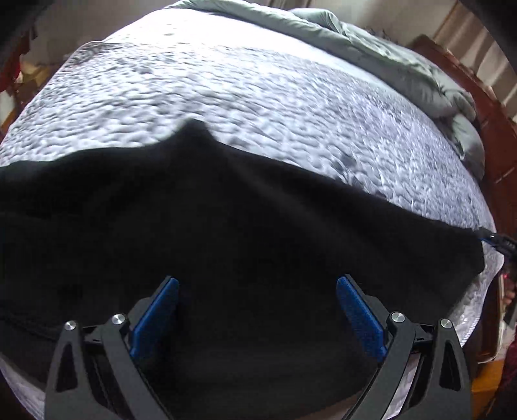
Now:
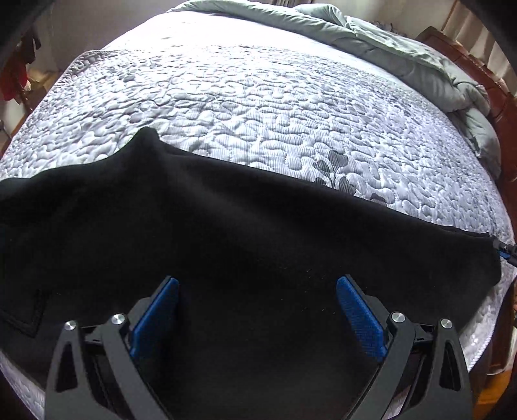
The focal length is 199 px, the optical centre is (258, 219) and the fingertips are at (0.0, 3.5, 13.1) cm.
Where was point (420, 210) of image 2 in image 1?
[413, 205]
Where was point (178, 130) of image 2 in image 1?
[212, 125]
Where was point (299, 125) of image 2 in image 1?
[314, 129]
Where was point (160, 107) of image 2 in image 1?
[188, 102]
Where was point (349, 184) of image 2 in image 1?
[358, 182]
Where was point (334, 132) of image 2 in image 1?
[343, 137]
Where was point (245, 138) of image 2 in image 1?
[274, 138]
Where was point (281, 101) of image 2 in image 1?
[295, 106]
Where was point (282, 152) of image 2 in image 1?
[306, 153]
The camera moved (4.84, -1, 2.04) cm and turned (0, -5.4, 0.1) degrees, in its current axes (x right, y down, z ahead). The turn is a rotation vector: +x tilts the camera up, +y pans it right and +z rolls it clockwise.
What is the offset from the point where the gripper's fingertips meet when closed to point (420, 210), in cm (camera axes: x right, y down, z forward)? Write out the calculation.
Match in image 1: (413, 205)
Lens distortion: too large to triangulate
Depth ≈ 18.7 cm
Right of the camera ≈ 20.4 cm
Down from the camera ≈ -1.2 cm
From the fingertips = (right, down, depth) − fingertips = (20.4, -1.2, 18.7) − (0.0, 3.5, 13.1) = (20.4, -4.7, 5.6) cm
Would the fingertips close on that exact spot? no
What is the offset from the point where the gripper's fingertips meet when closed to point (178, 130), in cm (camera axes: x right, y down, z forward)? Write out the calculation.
Match in image 1: (212, 125)
Lens distortion: too large to triangulate
Depth ≈ 16.9 cm
Right of the camera ≈ -7.8 cm
Down from the camera ≈ -8.7 cm
From the fingertips = (right, down, depth) − fingertips = (-7.8, -8.7, 16.9) − (0.0, 3.5, 13.1) = (-7.8, -12.2, 3.8) cm
Would the fingertips close on that exact spot? no
